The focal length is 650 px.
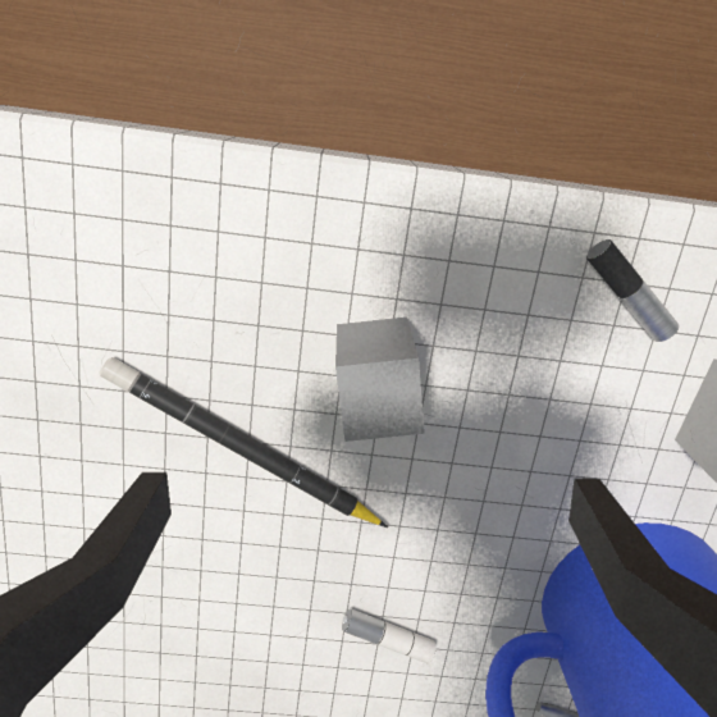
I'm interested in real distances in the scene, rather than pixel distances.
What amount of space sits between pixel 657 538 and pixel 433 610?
103 mm

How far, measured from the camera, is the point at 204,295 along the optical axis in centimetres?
24.1

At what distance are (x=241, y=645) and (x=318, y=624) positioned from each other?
0.126ft

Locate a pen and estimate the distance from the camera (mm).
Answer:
(234, 439), 255 mm

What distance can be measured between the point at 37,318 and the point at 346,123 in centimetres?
74.7

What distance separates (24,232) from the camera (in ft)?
0.758

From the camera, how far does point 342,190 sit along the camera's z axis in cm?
22.8

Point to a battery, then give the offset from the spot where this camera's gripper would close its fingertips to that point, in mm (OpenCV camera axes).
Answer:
[633,291], offset (97, -49, 115)

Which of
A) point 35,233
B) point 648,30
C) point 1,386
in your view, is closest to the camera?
point 35,233

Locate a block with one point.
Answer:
(378, 379)

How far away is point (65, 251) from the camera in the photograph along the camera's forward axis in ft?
0.768

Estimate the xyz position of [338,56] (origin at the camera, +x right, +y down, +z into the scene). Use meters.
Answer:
(-0.027, -0.410, 0.880)

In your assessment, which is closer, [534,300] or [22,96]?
[534,300]

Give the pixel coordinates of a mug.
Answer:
(601, 642)

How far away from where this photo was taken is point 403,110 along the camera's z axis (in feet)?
2.977

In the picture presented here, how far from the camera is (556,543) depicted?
28.6cm

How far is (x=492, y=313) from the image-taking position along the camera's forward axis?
24.6cm

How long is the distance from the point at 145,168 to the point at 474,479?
17.6 cm

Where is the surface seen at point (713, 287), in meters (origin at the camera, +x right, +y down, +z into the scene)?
(0.134, -0.027, 0.244)

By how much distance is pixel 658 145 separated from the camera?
3.056 feet

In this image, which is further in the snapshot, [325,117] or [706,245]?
[325,117]
